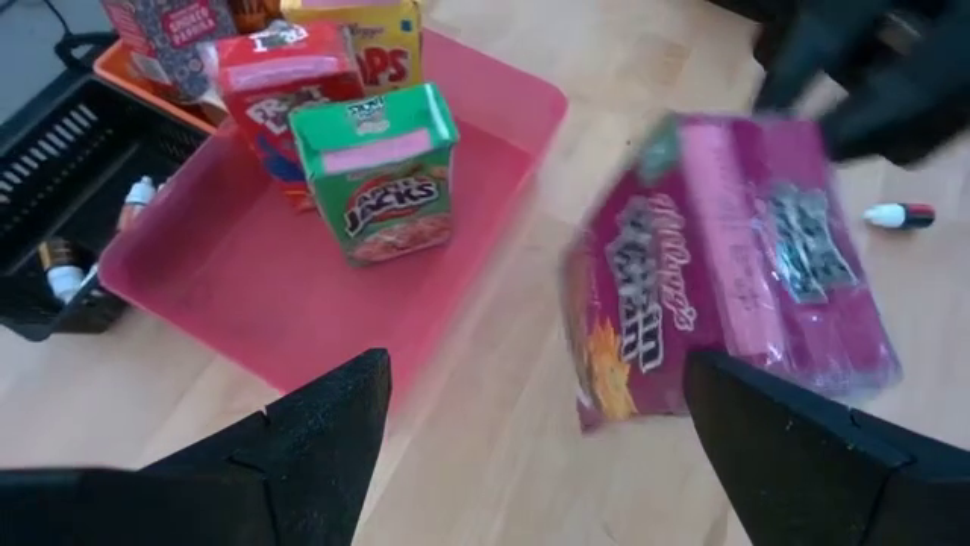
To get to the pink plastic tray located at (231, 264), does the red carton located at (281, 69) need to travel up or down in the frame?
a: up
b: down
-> b: down
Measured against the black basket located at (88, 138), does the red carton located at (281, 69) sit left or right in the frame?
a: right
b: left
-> a: right
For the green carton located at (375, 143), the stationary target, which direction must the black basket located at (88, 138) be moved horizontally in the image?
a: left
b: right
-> b: right
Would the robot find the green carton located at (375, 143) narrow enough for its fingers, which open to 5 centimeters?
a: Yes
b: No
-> b: No
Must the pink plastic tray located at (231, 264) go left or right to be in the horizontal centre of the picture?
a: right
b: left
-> a: right
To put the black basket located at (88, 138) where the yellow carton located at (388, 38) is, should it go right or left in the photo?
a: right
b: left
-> a: right
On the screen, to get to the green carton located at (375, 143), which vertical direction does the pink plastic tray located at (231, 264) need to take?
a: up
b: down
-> a: up
